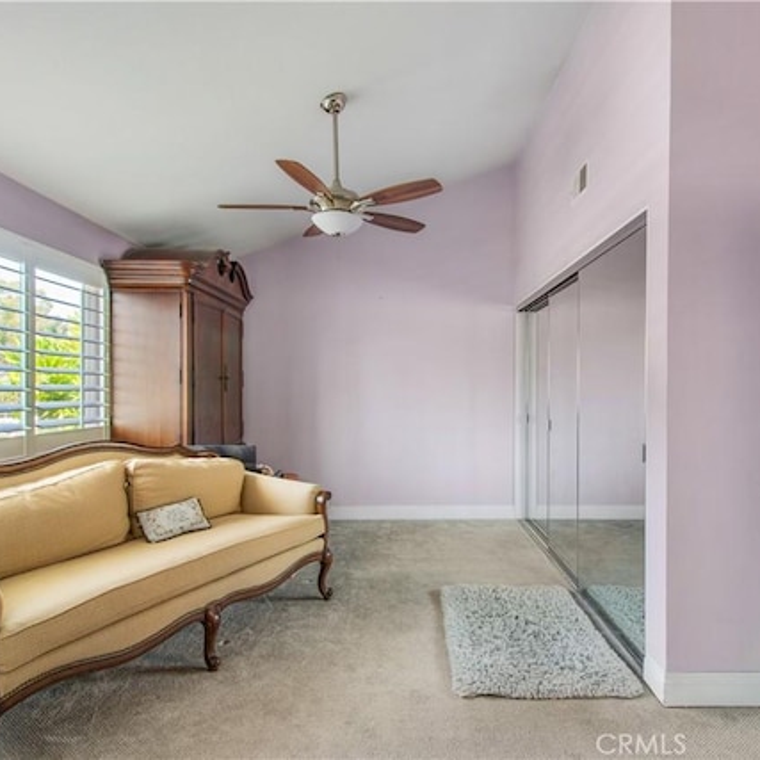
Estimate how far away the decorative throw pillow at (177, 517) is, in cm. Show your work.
Edge pixels: (140, 529), (204, 512)
Physical size ≈ 35.6 cm
Size in the image = √((204 − 140)² + (529 − 512)²) = 66 px
Focal length ≈ 500 px
Depth = focal length × physical size ÷ size in the image = 500 × 35.6 ÷ 66 = 269.7 cm
